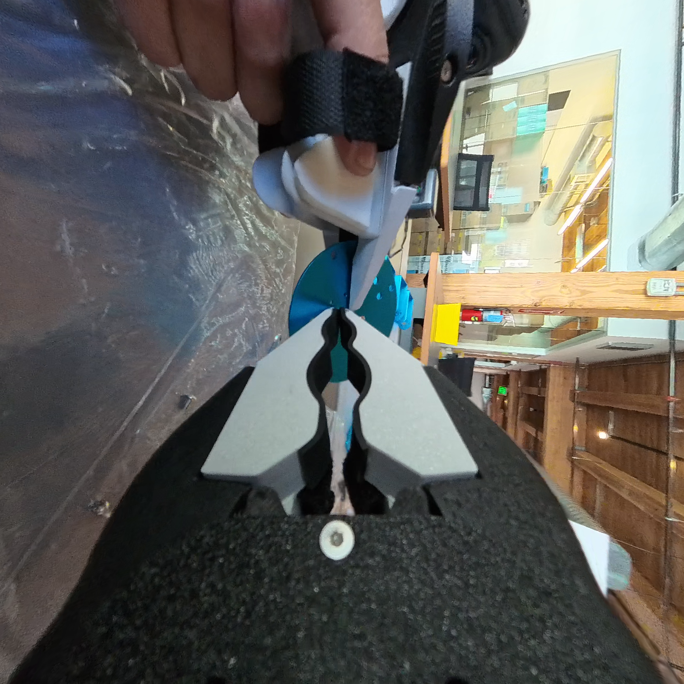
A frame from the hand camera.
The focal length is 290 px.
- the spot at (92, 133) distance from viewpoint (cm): 10.0
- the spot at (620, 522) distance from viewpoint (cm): 450.3
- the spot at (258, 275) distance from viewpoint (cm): 18.7
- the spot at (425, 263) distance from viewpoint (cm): 422.6
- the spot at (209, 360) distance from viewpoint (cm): 15.6
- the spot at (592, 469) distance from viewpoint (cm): 481.5
